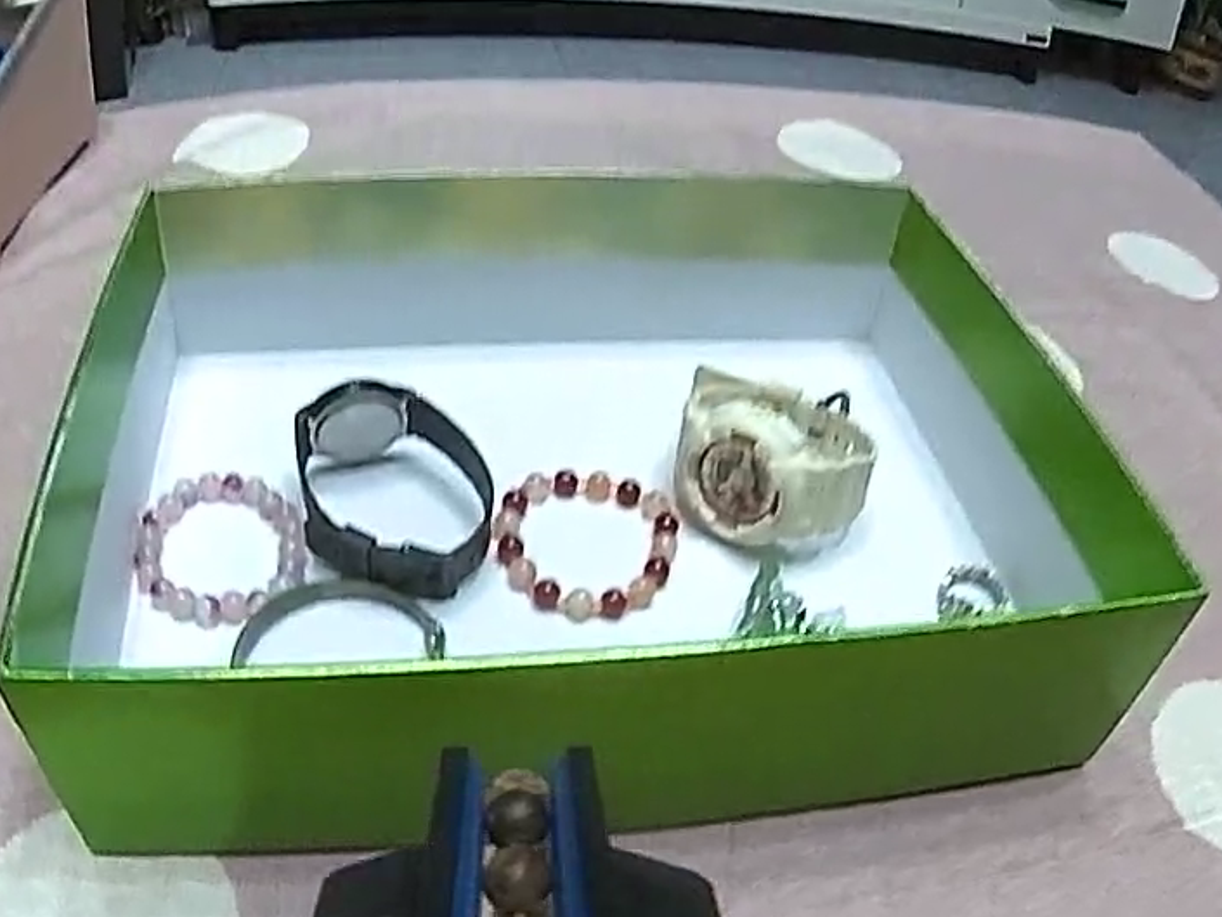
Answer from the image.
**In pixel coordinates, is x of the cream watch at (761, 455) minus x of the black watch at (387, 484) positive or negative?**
Positive.

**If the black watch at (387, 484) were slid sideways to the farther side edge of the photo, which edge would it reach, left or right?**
Right.

